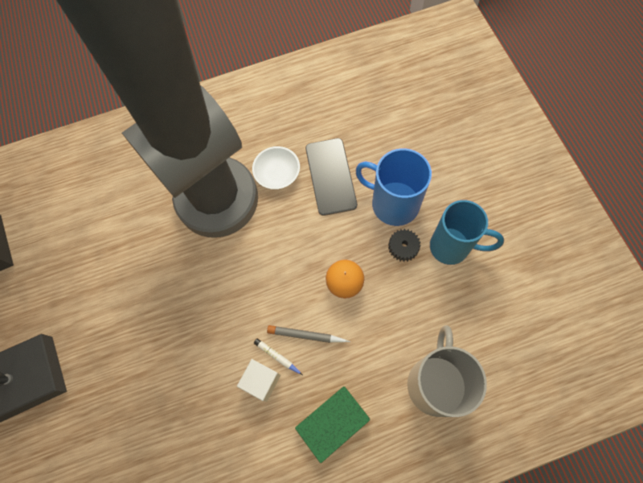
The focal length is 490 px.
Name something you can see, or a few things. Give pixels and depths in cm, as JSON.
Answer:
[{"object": "mug", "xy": [399, 180], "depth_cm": 84.0}, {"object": "block", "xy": [259, 381], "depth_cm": 70.6}, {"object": "sponge", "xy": [332, 424], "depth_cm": 70.0}, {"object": "bowl", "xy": [276, 167], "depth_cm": 86.8}]

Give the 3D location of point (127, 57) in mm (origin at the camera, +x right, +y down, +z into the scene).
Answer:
(-153, -145, 382)

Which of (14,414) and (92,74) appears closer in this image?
(14,414)

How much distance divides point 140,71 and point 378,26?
0.688m

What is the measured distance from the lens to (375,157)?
2.860 ft

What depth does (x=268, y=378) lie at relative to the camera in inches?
27.81

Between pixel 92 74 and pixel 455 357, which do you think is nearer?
pixel 455 357

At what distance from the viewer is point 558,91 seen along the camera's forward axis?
1.684 m

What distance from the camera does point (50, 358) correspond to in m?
0.747

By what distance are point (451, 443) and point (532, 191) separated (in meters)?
0.436

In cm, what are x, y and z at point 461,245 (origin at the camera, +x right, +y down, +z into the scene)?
(20.4, 0.5, 70.7)

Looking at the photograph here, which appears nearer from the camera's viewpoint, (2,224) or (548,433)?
(548,433)

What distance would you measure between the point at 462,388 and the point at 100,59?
2.073 ft

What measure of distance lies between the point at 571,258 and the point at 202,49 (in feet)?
4.986

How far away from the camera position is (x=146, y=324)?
0.786m

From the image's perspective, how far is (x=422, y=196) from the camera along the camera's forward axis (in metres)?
0.739

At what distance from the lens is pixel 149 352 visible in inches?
30.34

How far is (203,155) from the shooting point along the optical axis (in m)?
0.639
